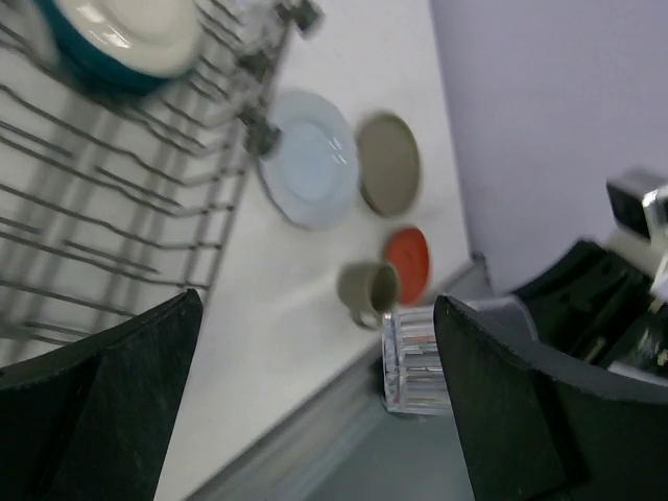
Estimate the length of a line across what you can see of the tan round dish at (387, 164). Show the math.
Actual size ≈ 14.4 cm
Edge pixels: (385, 112), (394, 216)
Size in pixels = √((394 − 385)² + (216 − 112)²) = 104 px
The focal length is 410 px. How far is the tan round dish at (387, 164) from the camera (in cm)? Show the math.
Depth = focal length × actual size / size in pixels = 410 × 14.4 / 104 = 56.8 cm
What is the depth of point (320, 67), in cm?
48.1
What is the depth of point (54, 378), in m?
0.074
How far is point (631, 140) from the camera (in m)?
0.598
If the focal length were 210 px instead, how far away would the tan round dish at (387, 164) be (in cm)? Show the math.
Depth = focal length × actual size / size in pixels = 210 × 14.4 / 104 = 29.1 cm
